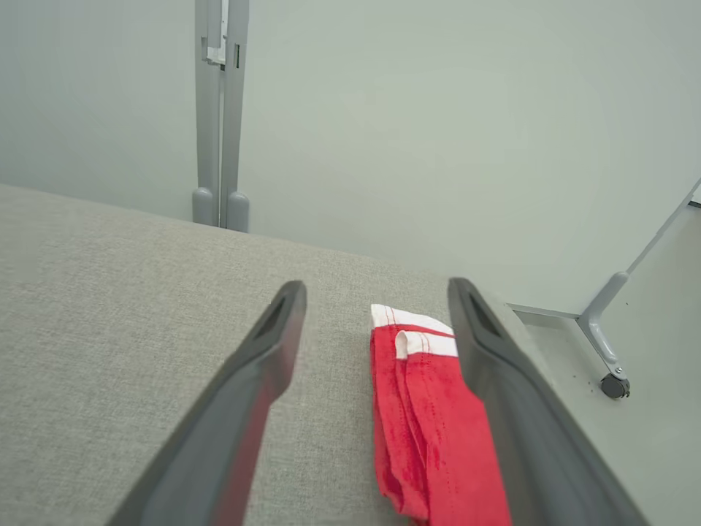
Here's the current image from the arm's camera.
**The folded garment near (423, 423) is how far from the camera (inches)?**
Estimated at 8.2 in.

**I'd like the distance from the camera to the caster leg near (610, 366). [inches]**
It's roughly 35.3 in from the lens.

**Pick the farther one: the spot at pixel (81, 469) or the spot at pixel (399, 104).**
It would be the spot at pixel (399, 104).

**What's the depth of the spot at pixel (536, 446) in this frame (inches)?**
It's 2.5 in away.

